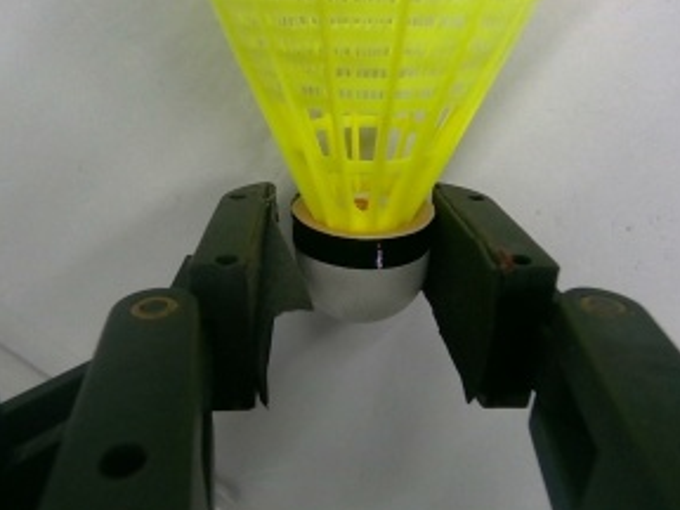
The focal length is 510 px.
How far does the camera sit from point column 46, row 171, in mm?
103 mm
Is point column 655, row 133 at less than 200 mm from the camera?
Yes
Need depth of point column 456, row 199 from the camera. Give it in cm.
9.4 cm
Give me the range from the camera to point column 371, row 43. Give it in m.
0.074 m
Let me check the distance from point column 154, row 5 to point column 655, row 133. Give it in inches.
4.4 in
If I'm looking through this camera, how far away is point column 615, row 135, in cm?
11.6 cm
